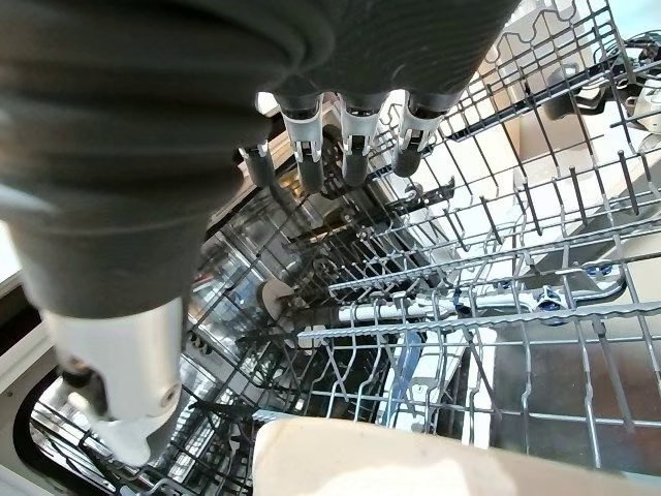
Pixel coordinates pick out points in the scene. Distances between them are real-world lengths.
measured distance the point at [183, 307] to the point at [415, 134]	13.1 centimetres
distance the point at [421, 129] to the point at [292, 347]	32.4 centimetres
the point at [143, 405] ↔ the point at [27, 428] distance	19.4 centimetres
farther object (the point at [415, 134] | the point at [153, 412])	The point at [415, 134]
